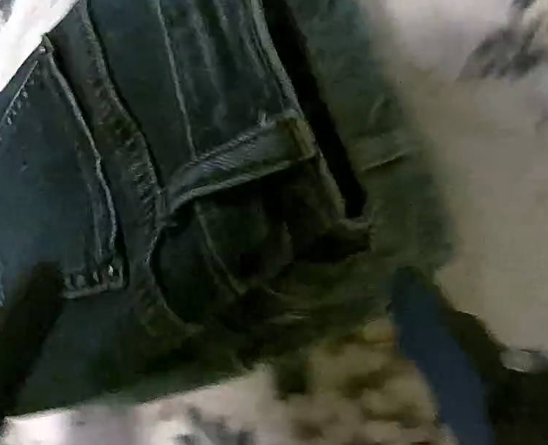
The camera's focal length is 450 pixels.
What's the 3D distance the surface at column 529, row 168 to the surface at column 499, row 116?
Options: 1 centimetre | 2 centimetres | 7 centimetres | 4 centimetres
1 centimetre
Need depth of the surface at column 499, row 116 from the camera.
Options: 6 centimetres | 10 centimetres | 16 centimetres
6 centimetres
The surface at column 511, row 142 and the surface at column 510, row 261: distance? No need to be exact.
2 centimetres
